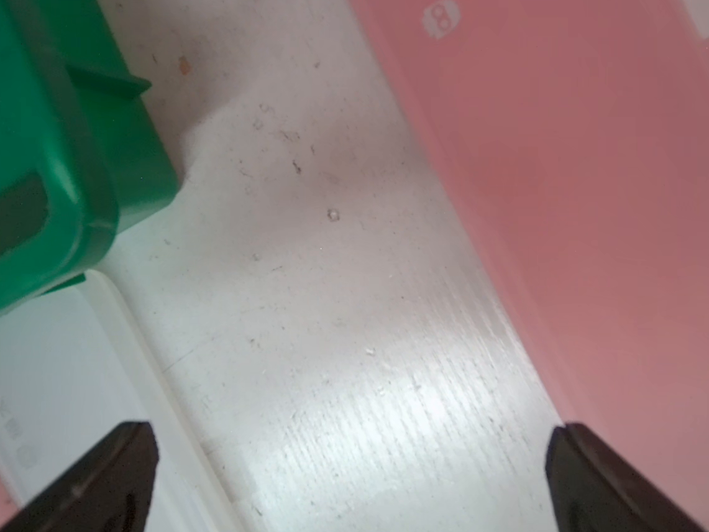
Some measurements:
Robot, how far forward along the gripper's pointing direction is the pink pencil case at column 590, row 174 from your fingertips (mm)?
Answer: 67
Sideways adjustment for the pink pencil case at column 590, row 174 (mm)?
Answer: 74 right
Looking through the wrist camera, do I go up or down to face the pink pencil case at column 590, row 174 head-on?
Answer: up
